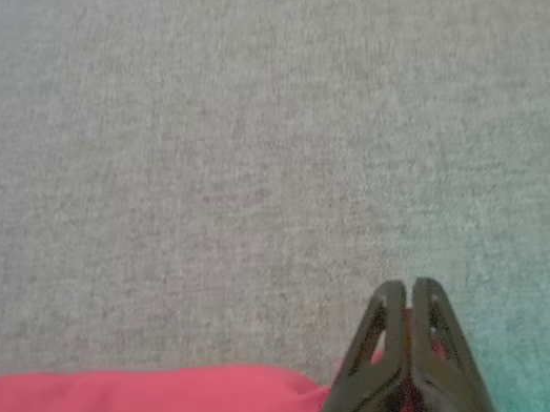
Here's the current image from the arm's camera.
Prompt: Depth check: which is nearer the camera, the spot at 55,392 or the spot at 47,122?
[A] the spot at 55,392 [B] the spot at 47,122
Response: A

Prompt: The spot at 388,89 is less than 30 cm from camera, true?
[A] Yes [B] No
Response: A

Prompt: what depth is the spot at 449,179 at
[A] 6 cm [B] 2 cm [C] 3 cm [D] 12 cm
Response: D

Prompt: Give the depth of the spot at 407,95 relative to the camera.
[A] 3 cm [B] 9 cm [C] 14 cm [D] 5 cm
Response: C

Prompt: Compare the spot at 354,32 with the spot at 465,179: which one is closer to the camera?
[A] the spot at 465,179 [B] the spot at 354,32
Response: A

